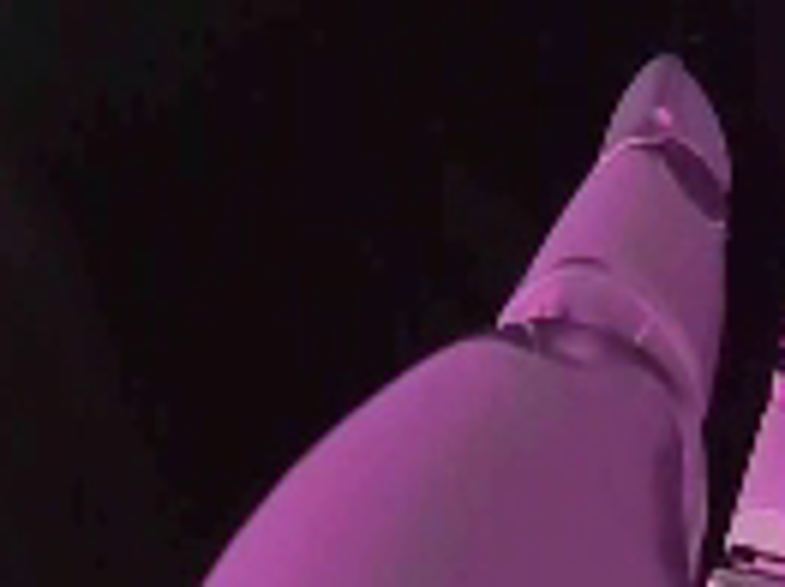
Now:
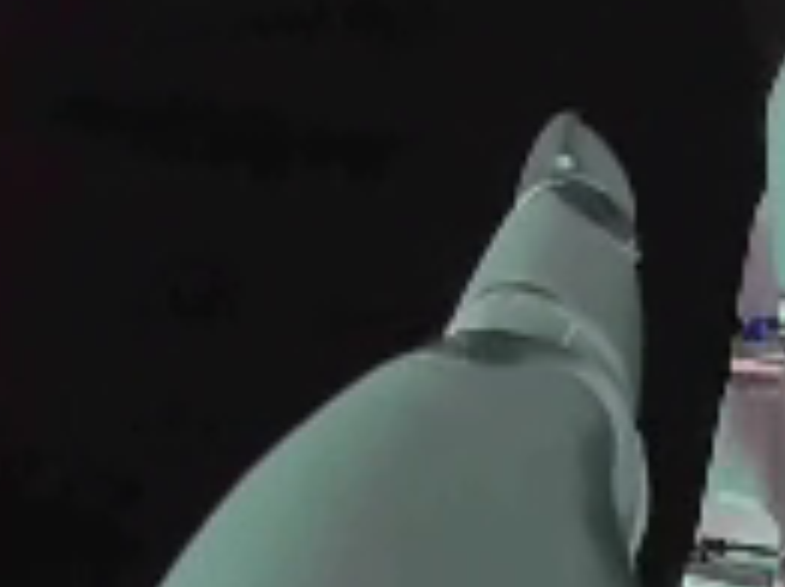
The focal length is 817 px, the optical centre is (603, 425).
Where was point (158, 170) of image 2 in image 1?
out of view
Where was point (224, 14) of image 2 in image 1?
out of view
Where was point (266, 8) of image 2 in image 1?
out of view
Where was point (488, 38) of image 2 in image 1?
out of view
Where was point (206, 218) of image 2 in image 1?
out of view
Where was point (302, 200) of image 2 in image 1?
out of view
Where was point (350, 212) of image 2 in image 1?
out of view
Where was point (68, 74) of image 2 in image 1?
out of view
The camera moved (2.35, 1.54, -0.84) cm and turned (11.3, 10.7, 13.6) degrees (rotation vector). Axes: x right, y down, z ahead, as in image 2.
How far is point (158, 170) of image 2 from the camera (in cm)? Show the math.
Same point in image 1: out of view, so can't triangulate
Depth by eye: about 66.7 cm
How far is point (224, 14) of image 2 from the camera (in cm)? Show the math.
Same point in image 1: out of view, so can't triangulate
Depth by eye: about 72.0 cm
